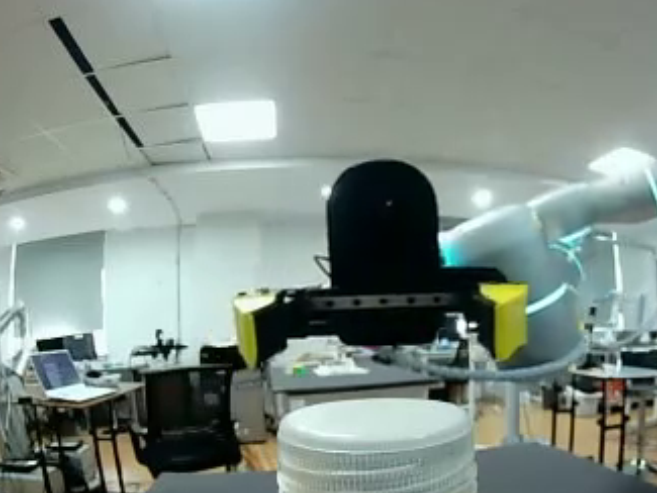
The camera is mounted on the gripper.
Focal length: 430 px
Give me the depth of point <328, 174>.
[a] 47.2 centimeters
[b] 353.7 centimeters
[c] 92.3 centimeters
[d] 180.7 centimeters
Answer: [b] 353.7 centimeters
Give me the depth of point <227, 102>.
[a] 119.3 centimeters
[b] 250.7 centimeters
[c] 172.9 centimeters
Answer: [b] 250.7 centimeters
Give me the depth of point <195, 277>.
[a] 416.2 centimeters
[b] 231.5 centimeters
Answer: [a] 416.2 centimeters
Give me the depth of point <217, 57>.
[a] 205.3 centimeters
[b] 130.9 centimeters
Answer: [a] 205.3 centimeters
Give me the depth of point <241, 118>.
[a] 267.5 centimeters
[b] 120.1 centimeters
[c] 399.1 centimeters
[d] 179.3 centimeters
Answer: [a] 267.5 centimeters
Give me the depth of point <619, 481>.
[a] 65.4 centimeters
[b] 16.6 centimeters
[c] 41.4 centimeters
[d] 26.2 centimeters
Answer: [c] 41.4 centimeters
